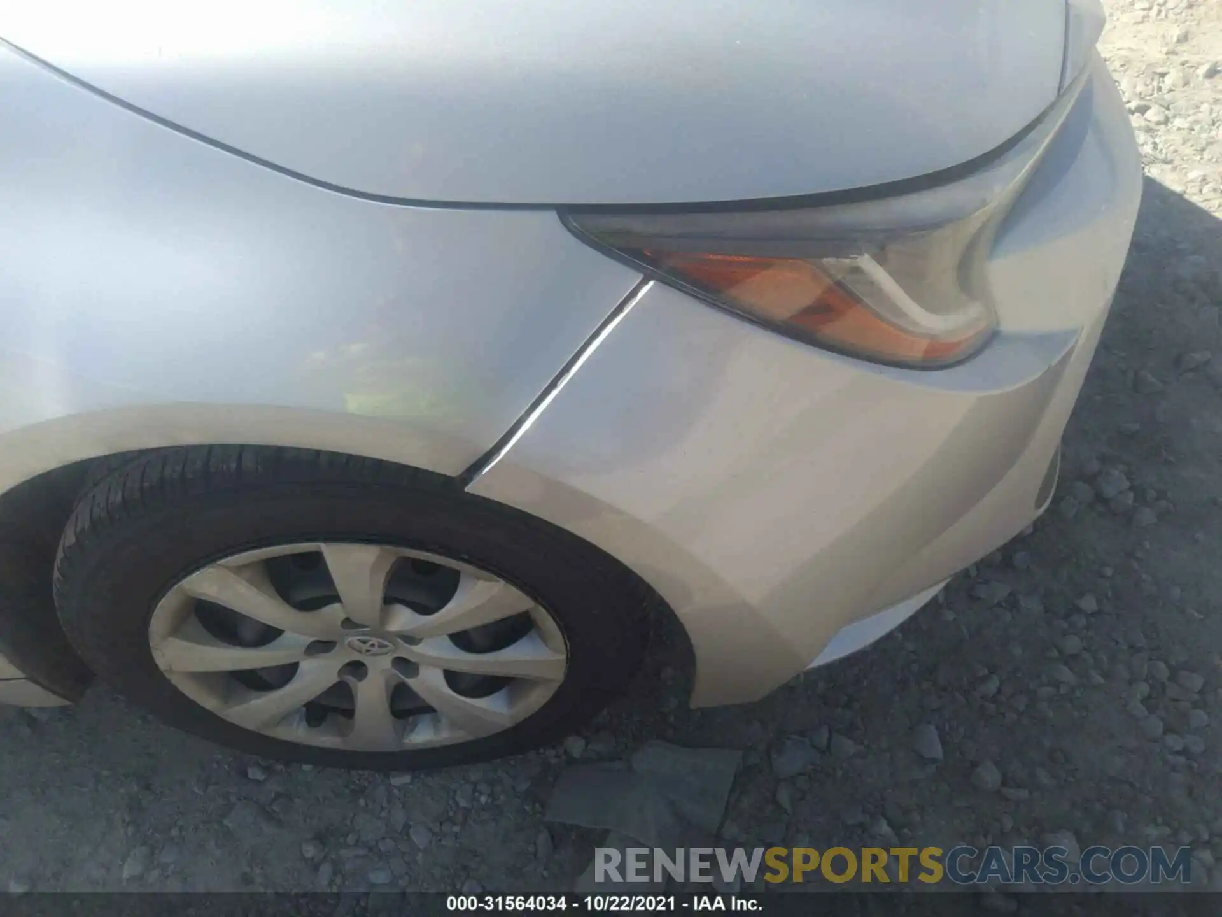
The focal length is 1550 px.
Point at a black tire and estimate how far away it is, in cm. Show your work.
Location: (329, 505)
Edges: (60, 544), (646, 618)
Apparent size = √((646 − 60)² + (618 − 544)²) = 591 px
Real size ≈ 62.8 cm
Distance = focal length × real size / apparent size = 1550 × 62.8 / 591 = 164.7 cm
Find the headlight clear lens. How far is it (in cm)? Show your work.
Location: (844, 260)
Edges: (569, 227), (988, 252)
Apparent size = √((988 − 569)² + (252 − 227)²) = 420 px
Real size ≈ 41.4 cm
Distance = focal length × real size / apparent size = 1550 × 41.4 / 420 = 152.8 cm
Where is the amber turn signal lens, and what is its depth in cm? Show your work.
Location: (811, 307)
Edges: (641, 251), (968, 353)
Apparent size = √((968 − 641)² + (353 − 251)²) = 343 px
Real size ≈ 33.7 cm
Distance = focal length × real size / apparent size = 1550 × 33.7 / 343 = 152.3 cm
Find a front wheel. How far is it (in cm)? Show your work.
Location: (344, 608)
Edges: (60, 564), (641, 652)
Apparent size = √((641 − 60)² + (652 − 564)²) = 588 px
Real size ≈ 66.9 cm
Distance = focal length × real size / apparent size = 1550 × 66.9 / 588 = 176.4 cm
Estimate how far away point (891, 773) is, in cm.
208.8
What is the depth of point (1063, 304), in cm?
168.9
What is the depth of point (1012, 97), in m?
1.65
